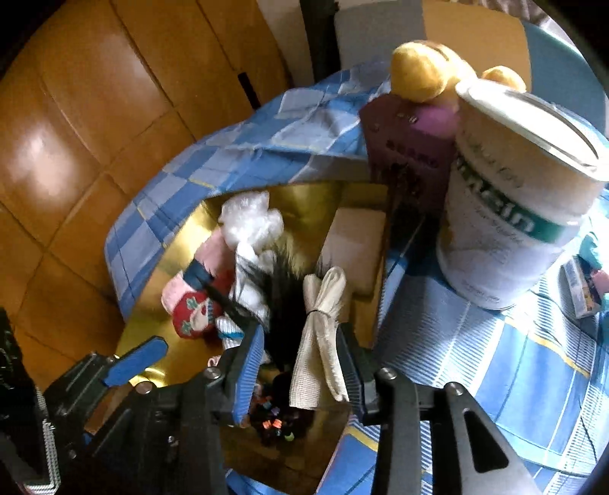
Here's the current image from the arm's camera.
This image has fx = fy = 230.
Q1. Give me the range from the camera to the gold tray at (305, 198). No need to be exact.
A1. 0.27 m

